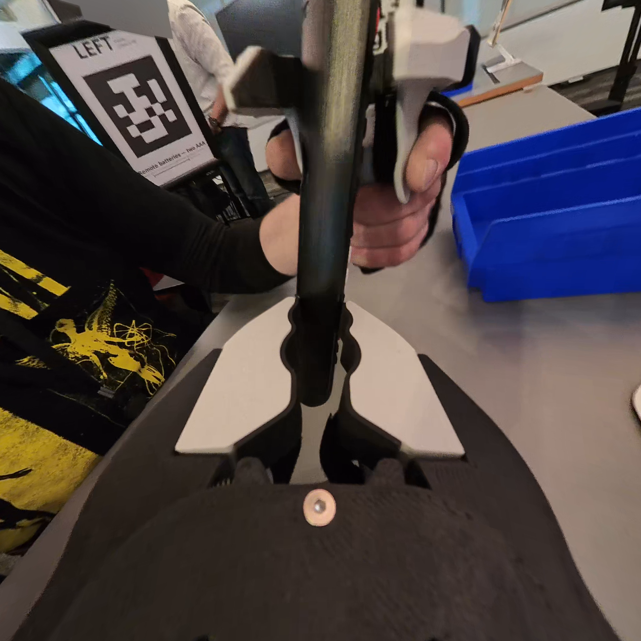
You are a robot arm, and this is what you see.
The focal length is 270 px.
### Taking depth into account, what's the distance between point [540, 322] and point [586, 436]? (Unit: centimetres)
approx 11.2 cm

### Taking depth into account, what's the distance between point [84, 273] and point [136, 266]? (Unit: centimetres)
approx 7.3 cm

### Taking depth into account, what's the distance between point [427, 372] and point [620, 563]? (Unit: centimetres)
approx 17.6 cm

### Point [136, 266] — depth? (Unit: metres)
Around 0.369 m.

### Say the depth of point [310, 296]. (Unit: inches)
About 4.7 in from the camera.

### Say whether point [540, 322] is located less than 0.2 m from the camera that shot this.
no

